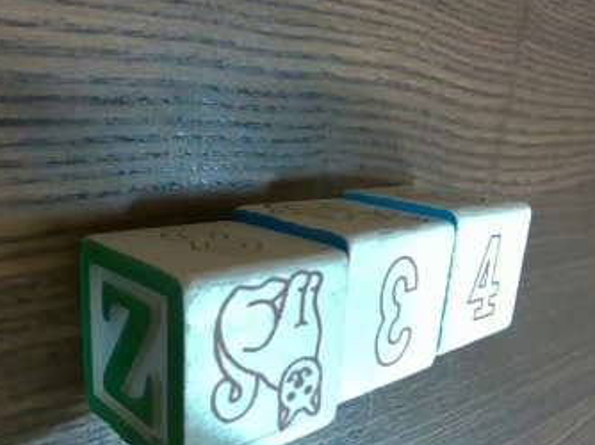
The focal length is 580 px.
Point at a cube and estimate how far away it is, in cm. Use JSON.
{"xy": [212, 298], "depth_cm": 7.1}
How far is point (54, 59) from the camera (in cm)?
8.3
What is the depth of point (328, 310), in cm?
8.5
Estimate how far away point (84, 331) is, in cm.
9.1
